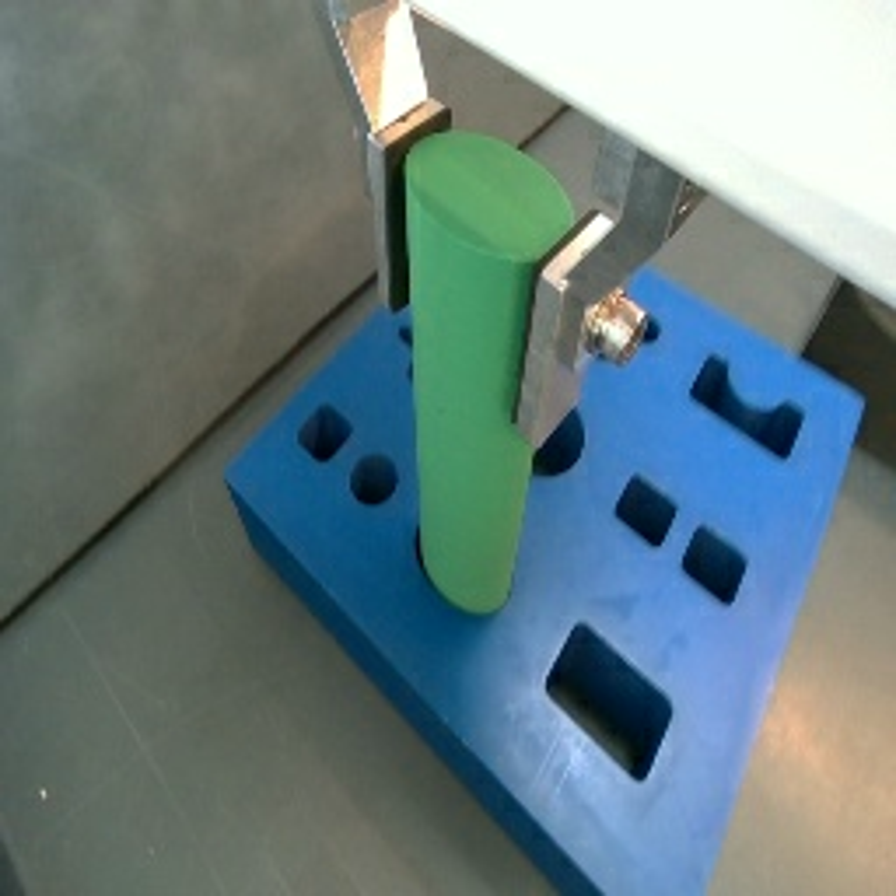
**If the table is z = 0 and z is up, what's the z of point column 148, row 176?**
around 85 mm

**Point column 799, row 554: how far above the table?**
around 49 mm

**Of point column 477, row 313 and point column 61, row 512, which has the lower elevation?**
point column 61, row 512

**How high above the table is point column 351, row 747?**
around 0 mm

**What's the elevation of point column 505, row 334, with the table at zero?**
around 163 mm

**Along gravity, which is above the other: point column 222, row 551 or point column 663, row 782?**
point column 663, row 782

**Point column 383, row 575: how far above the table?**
around 49 mm

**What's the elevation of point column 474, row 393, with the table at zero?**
around 147 mm

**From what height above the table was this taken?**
around 256 mm

